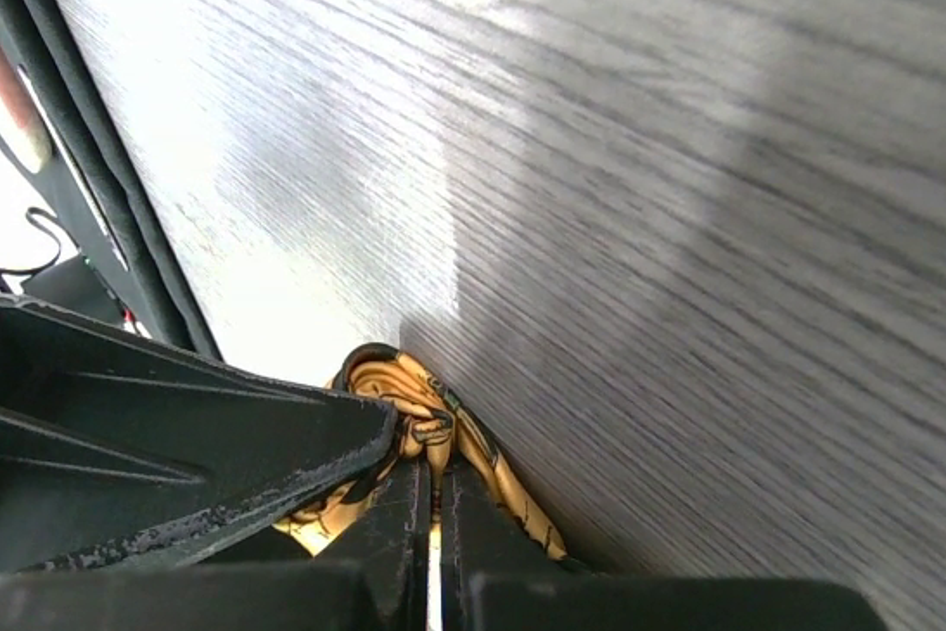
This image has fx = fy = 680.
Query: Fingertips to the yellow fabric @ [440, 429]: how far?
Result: 17 mm away.
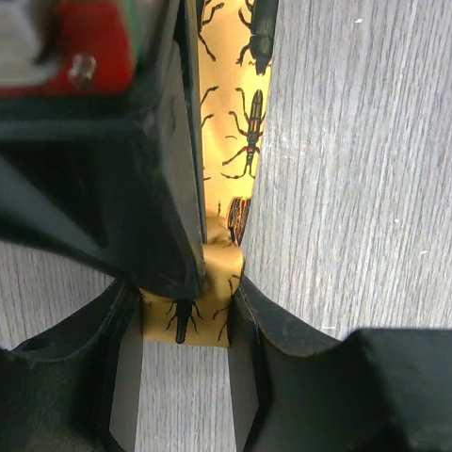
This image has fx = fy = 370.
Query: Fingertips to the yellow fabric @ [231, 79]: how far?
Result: 75 mm away.
